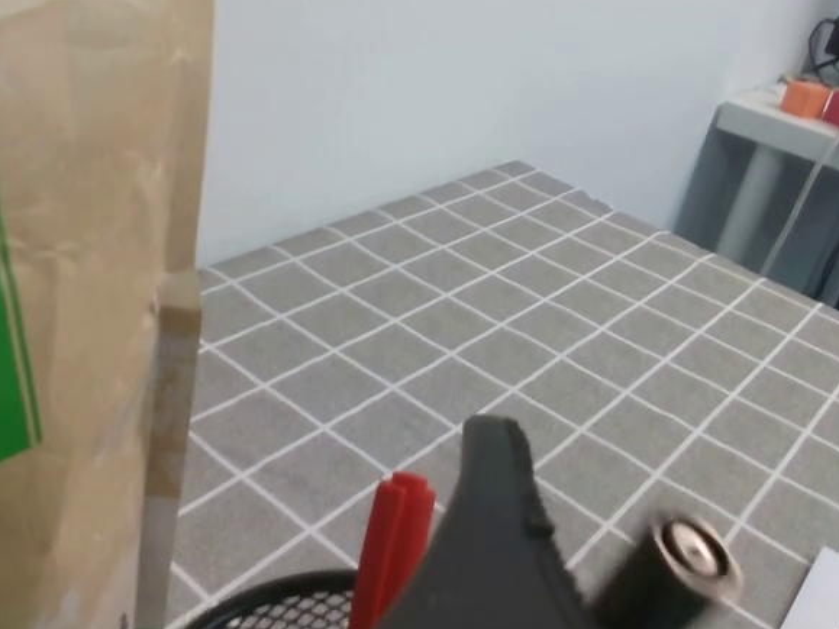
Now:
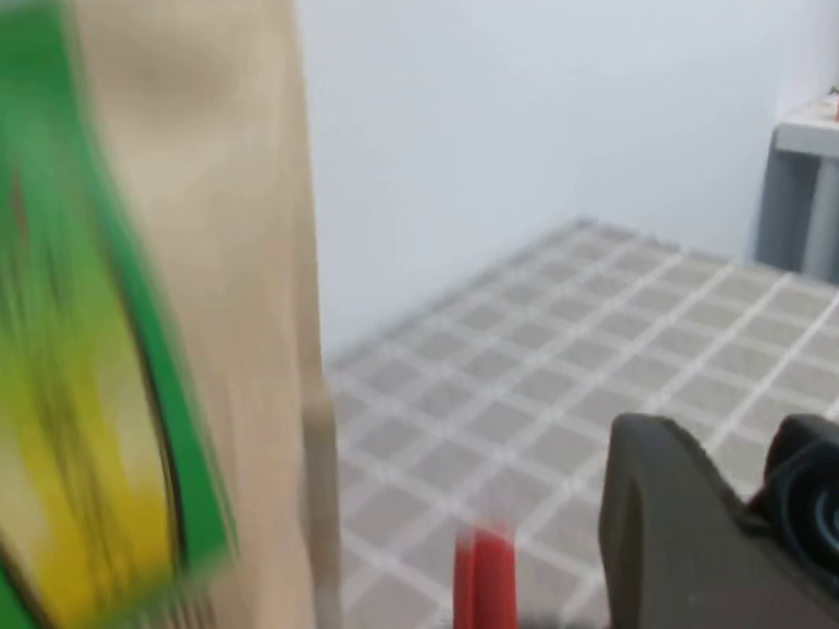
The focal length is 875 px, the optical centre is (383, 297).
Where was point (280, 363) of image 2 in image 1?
[138, 234]
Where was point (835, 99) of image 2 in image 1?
[782, 88]
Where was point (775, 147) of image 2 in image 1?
[716, 125]
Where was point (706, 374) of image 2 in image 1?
[612, 338]
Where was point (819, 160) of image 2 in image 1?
[755, 145]
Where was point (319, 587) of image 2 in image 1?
[153, 505]
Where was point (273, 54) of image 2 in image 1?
out of view
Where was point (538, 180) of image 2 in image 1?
[480, 109]
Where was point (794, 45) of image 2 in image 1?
[756, 26]
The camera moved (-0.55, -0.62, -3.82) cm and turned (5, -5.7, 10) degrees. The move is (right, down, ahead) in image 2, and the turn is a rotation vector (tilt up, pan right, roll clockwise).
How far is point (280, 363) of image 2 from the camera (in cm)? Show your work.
In image 1: (138, 234)
Lens distortion: small
Without the rotation = (138, 234) rotated by (-5, 5.7, -10) degrees = (229, 346)
Parallax in x = 229 - 280 = -51 px
Pixels from centre = 229 - 383 = -154 px
Depth = (focal length * move right - pixels from centre * move ahead) / parallax = (875 * (-0.55) - (-154) * (-3.82)) / (-51) = (-481.25 - 588.28) / (-51) = -1069.53 / (-51) = 21.0 cm
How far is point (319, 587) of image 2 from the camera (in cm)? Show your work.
In image 1: (153, 505)
Lens distortion: small
Without the rotation = (153, 505) rotated by (-5, 5.7, -10) degrees = (285, 612)
Parallax in x = 285 - 319 = -34 px
Pixels from centre = 285 - 383 = -98 px
Depth = (focal length * move right - pixels from centre * move ahead) / parallax = (875 * (-0.55) - (-98) * (-3.82)) / (-34) = (-481.25 - 374.36) / (-34) = -855.61 / (-34) = 25.2 cm
